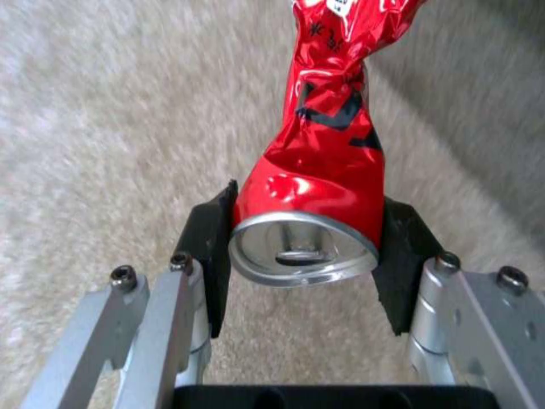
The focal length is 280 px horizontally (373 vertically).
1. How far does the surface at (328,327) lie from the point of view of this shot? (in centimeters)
It's roughly 18.3 centimeters from the lens.
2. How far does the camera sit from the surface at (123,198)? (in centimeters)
The depth is 22.3 centimeters.
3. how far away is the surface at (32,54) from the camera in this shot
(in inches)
I'd say 10.9 inches.
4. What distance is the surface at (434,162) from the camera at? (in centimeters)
Estimated at 21.5 centimeters.
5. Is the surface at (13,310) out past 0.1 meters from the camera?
Yes.
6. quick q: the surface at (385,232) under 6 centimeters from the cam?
No.
